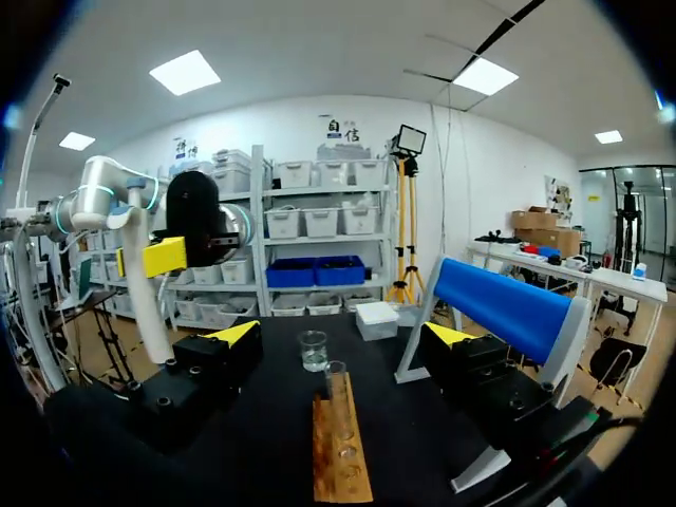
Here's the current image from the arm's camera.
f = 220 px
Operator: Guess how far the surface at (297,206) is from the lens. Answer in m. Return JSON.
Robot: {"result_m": 2.226}
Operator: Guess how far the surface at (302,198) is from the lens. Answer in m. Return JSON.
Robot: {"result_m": 2.215}
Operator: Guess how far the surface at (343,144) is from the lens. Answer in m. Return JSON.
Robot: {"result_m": 2.309}
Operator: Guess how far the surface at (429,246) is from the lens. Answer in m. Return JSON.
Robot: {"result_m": 2.532}
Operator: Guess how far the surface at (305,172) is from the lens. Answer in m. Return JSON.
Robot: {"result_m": 1.786}
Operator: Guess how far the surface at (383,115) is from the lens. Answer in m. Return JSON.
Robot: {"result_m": 2.309}
